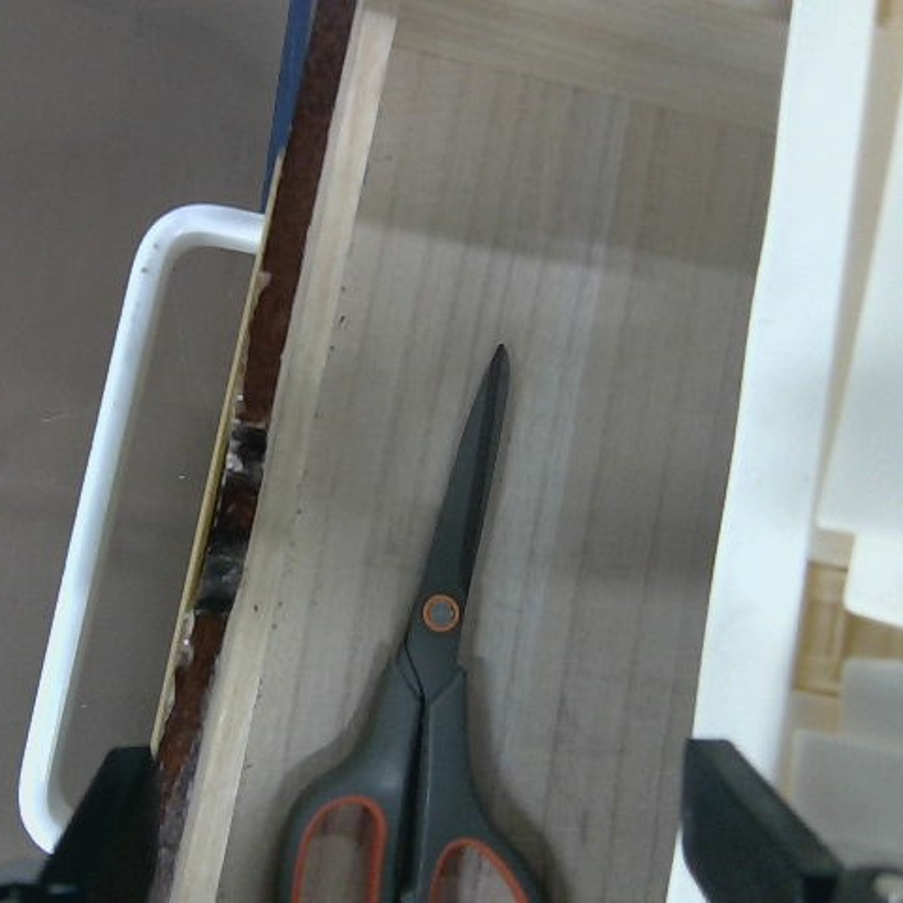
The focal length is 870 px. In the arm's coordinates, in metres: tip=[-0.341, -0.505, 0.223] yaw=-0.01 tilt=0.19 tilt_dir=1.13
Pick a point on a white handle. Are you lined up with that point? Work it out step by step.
White handle: at (200, 224)
Spot straight below the gripper: (360, 668)
Gap right in the image: about -0.045 m
Gap up in the image: about 0.126 m
Image right, in the arm's axes = (cos(yaw), sin(yaw)) = (cos(-0.01), sin(-0.01)) = (1.000, -0.010)
Image up, in the arm's axes = (-sin(yaw), cos(yaw)) = (0.010, 1.000)
Move = gap right * image right + gap up * image up = -0.045 * (1.000, -0.010) + 0.126 * (0.010, 1.000) = (-0.044, 0.126) m
New position = tip + move = (-0.341, -0.505) + (-0.044, 0.126) = (-0.385, -0.379) m
Length of the move = sqrt((-0.044)^2 + 0.126^2) = 0.133 m
Lined up (within 0.02 m)? 0.133 >= 0.02, so no
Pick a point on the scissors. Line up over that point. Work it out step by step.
Scissors: at (409, 779)
Spot straight below the gripper: (360, 668)
Gap right in the image: about 0.013 m
Gap up in the image: about -0.031 m
Image right, in the arm's axes = (cos(yaw), sin(yaw)) = (cos(-0.01), sin(-0.01)) = (1.000, -0.010)
Image up, in the arm's axes = (-sin(yaw), cos(yaw)) = (0.010, 1.000)
Move = gap right * image right + gap up * image up = 0.013 * (1.000, -0.010) + (-0.031) * (0.010, 1.000) = (0.013, -0.031) m
New position = tip + move = (-0.341, -0.505) + (0.013, -0.031) = (-0.328, -0.536) m
Length of the move = sqrt(0.013^2 + (-0.031)^2) = 0.034 m
Lined up already (within 0.02 m)? 0.034 >= 0.02, so no
